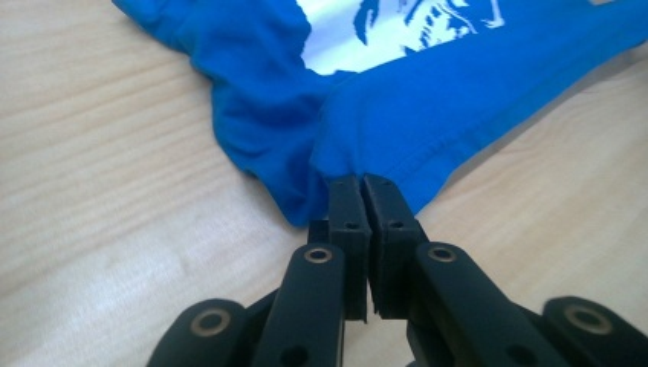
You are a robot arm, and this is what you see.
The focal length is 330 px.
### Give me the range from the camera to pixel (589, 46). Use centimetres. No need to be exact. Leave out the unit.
22

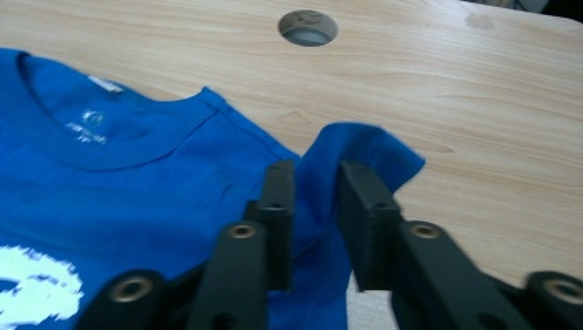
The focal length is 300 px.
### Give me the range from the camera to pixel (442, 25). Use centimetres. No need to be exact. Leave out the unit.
25

